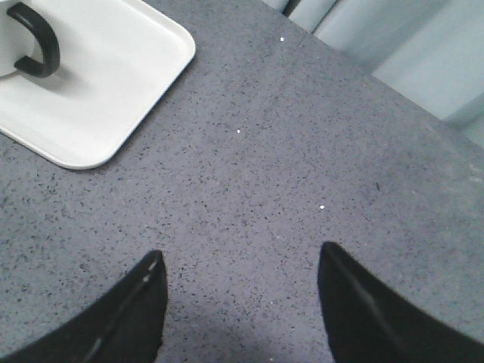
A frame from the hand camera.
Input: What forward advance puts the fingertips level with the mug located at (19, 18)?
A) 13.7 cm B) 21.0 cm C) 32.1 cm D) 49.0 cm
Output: B
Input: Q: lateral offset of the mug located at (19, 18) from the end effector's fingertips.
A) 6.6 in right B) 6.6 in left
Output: B
